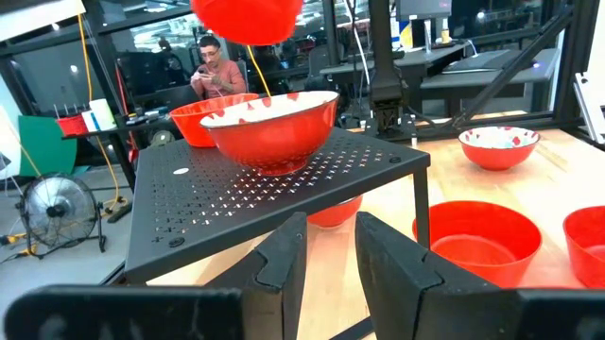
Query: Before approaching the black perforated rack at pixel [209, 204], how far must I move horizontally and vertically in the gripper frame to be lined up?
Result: left by 8.3 centimeters; down by 4.7 centimeters
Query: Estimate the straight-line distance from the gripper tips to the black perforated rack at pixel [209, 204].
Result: 14.8 centimeters
